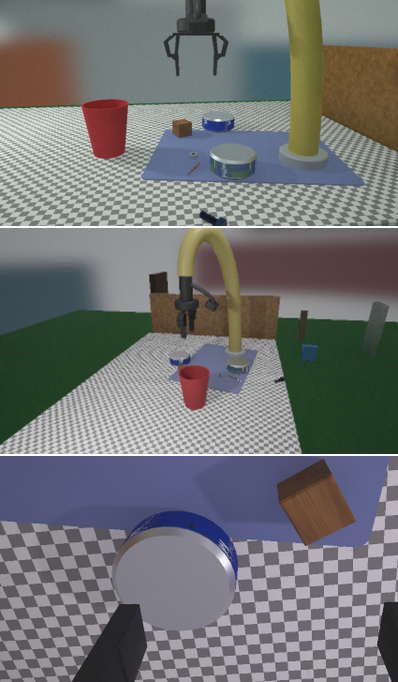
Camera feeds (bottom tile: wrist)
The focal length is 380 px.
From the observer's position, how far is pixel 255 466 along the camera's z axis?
24.4 centimetres

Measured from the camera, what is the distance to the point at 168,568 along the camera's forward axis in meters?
0.25

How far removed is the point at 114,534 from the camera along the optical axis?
291mm

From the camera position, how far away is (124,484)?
0.27 m

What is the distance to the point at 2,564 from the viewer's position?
1.050ft

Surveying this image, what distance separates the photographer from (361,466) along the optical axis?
0.23 m

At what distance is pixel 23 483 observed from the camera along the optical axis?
0.28 metres

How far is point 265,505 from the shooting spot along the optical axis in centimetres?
25.7
